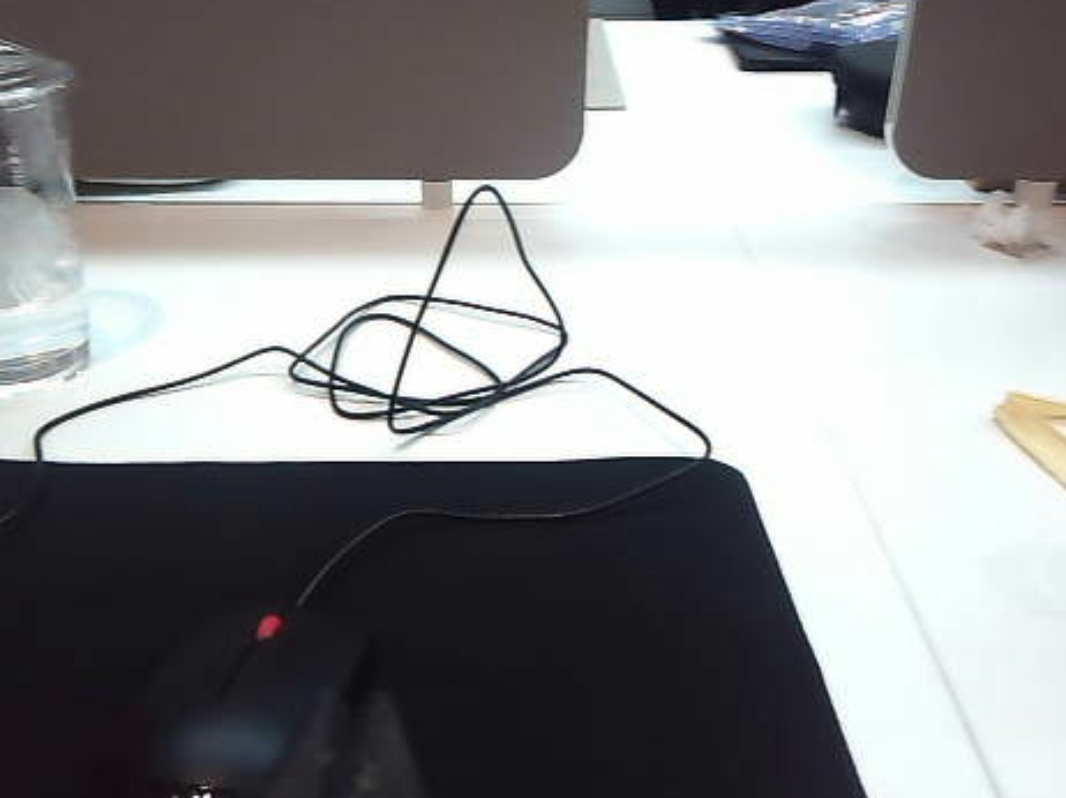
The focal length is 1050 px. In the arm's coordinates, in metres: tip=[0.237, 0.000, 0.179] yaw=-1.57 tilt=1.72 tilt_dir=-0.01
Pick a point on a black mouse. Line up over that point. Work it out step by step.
Black mouse: pixel (215, 762)
Going straight down, the gripper lands: below the image
Offset right in the image ≈ -0.056 m
Offset up in the image ≈ 0.127 m
Image right, in the arm's axes = (cos(yaw), sin(yaw)) = (cos(-1.57), sin(-1.57)) = (0.001, -1.000)
Image up, in the arm's axes = (-sin(yaw), cos(yaw)) = (1.000, 0.001)
Move = offset right × image right + offset up × image up = -0.056 × (0.001, -1.000) + 0.127 × (1.000, 0.001) = (0.127, 0.056) m
Target = tip + move = (0.237, 0.000) + (0.127, 0.056) = (0.364, 0.056) m
Distance to move = √(0.127² + 0.056²) = 0.139 m
Lined up before moving (within 0.02 m)? 0.139 ≥ 0.02, so no
